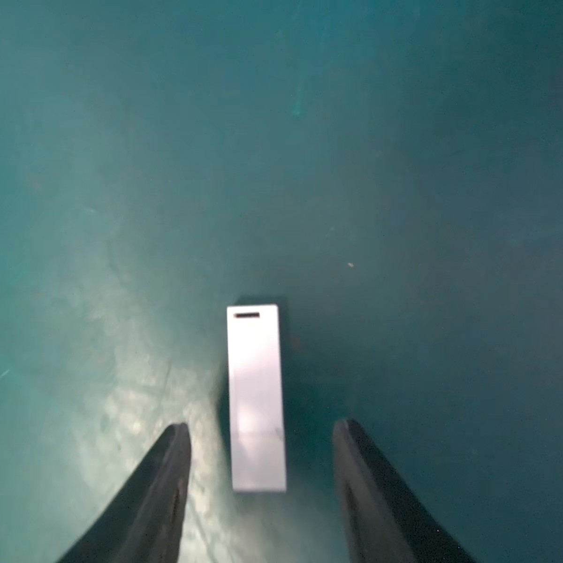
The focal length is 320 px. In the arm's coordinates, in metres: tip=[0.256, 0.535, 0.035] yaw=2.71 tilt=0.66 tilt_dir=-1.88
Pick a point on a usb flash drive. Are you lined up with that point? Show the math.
Usb flash drive: pixel (256, 389)
Spot straight below the gripper: (257, 444)
Offset right in the image ≈ 0.000 m
Offset up in the image ≈ 0.015 m
Image right, in the arm's axes = (cos(yaw), sin(yaw)) = (cos(2.71), sin(2.71)) = (-0.908, 0.418)
Image up, in the arm's axes = (-sin(yaw), cos(yaw)) = (-0.418, -0.908)
Move = offset right × image right + offset up × image up = 0.000 × (-0.908, 0.418) + 0.015 × (-0.418, -0.908) = (-0.006, -0.014) m
Target = tip + move = (0.256, 0.535) + (-0.006, -0.014) = (0.250, 0.521) m
Distance to move = √((-0.006)² + (-0.014)²) = 0.015 m
Lined up (within 0.02 m)? 0.015 < 0.02, so yes
